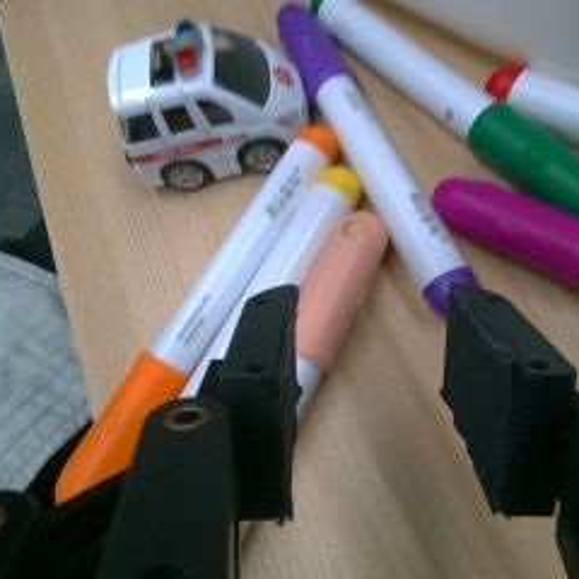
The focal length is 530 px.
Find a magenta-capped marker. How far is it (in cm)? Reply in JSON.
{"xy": [527, 227], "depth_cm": 13.8}
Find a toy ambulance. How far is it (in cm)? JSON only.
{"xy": [201, 104], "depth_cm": 15.7}
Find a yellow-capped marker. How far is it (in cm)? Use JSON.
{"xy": [300, 256], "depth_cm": 15.1}
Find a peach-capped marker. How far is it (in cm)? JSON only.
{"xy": [336, 293], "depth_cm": 14.6}
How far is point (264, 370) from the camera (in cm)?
7.2
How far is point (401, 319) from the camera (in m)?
0.15
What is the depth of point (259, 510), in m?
0.07
